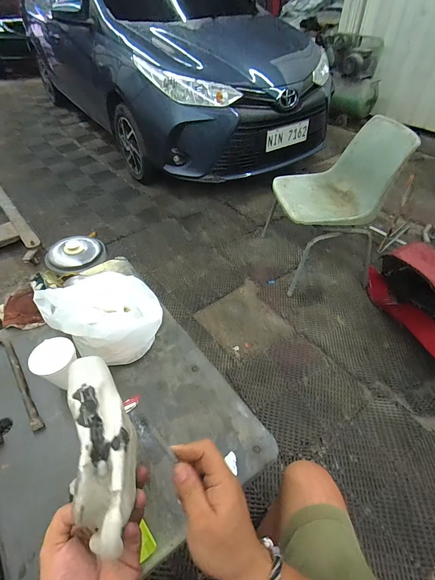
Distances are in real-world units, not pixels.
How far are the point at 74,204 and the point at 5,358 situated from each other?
196.2cm

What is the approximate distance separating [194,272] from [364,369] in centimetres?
98.9

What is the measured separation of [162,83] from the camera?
1.950m

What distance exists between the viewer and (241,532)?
1.016ft

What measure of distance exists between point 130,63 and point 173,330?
2327mm

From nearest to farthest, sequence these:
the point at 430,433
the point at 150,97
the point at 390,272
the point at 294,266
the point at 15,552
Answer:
1. the point at 15,552
2. the point at 430,433
3. the point at 390,272
4. the point at 294,266
5. the point at 150,97

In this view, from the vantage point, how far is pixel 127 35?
213.9cm

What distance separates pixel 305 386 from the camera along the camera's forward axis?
50.20 inches

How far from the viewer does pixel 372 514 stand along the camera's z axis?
1000 mm

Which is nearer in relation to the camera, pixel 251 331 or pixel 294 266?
pixel 251 331

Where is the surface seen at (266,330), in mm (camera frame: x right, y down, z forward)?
(238, 195, 1486)

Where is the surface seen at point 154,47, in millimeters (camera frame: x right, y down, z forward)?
(-424, -1631, 2073)

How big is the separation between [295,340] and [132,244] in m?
1.114

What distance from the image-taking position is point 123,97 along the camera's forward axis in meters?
2.293

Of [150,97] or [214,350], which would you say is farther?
[150,97]

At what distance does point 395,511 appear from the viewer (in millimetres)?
1009

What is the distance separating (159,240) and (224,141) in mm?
791

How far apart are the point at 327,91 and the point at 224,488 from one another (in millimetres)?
2648

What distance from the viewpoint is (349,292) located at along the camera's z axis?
1.697 metres

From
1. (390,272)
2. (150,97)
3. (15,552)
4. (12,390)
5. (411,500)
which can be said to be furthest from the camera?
(150,97)

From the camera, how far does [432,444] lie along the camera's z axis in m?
1.151

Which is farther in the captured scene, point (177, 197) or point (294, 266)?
point (177, 197)

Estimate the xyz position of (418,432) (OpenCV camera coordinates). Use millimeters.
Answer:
(769, 544, 1177)
